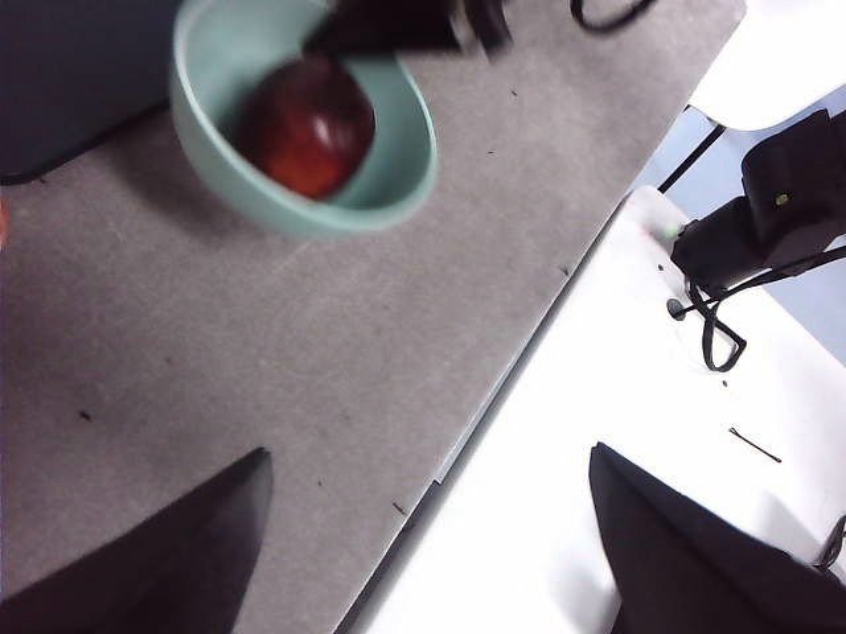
In gripper coordinates, the offset from the fingertips to the bowl near (397, 198) is 1.9 cm left, 2.1 cm up and 20.0 cm forward.
